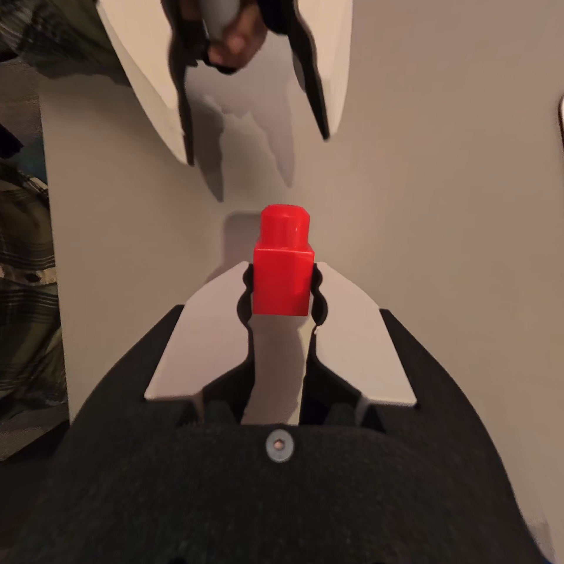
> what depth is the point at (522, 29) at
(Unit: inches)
It's 9.8 in away.
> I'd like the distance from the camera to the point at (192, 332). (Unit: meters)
It's about 0.081 m away.
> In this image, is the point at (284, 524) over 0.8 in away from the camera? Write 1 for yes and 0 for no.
1
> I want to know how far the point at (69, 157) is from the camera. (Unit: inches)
The point at (69, 157) sits about 9.3 in away.
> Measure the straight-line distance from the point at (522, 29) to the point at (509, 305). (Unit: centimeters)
About 29.3 cm, straight-line.
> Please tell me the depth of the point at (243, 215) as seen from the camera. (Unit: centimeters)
About 23.8 cm.
